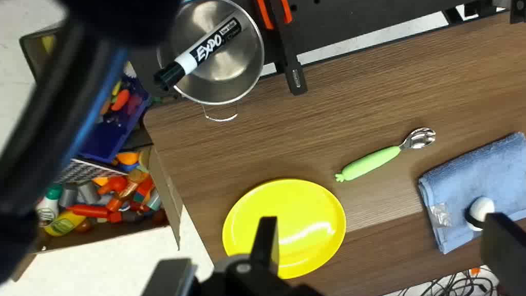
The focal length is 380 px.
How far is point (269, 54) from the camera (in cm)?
41.2
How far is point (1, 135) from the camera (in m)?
1.08
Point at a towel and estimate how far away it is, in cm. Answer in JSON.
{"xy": [493, 168], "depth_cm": 57.1}
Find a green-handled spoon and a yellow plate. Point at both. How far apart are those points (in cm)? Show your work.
Green-handled spoon: pixel (370, 163), depth ≈ 53.6 cm
Yellow plate: pixel (290, 220), depth ≈ 57.4 cm
Offset in the image plane ≈ 14.4 cm
Depth offset = 57.4 − 53.6 = 3.8 cm
Total distance = √(offset in the image plane² + depth offset²) = √(14.4² + 3.8²) = 14.9 cm
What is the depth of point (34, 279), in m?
1.38
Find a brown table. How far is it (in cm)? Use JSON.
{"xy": [347, 116], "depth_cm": 50.9}
